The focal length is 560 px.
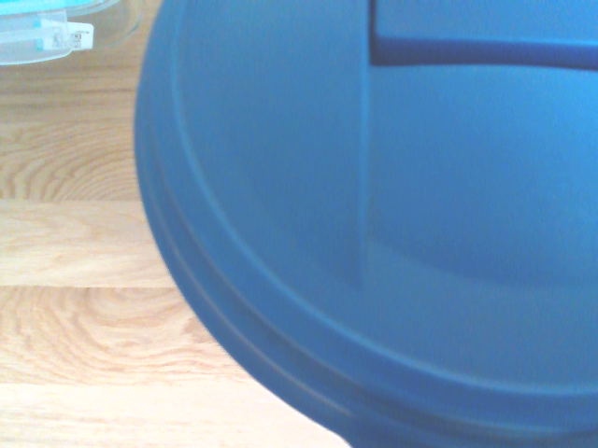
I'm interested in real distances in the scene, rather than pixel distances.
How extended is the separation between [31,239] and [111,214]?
0.04 metres

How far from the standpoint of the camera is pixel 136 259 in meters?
0.31

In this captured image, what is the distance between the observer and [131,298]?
304 millimetres

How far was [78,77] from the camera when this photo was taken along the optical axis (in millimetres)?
352

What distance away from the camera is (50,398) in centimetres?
28.6

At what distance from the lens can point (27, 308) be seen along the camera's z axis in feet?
0.99

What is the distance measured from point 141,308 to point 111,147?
0.10 metres

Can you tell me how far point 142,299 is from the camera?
304 millimetres

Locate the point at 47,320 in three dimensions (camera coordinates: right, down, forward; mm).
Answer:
(-133, 53, 300)

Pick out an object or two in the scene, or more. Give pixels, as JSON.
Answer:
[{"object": "blue lid", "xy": [375, 234]}]

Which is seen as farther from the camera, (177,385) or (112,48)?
(112,48)

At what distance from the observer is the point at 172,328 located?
0.981ft

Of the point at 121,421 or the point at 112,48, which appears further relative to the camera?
the point at 112,48

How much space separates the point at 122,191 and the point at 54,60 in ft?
0.34

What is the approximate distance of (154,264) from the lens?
311 millimetres

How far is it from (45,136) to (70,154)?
0.066 ft

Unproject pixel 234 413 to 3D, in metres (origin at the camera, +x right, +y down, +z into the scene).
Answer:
(-0.033, 0.097, 0.284)
